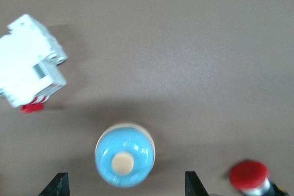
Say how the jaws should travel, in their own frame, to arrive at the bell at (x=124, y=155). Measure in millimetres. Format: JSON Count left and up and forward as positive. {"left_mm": 3, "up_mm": 9, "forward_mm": 22}
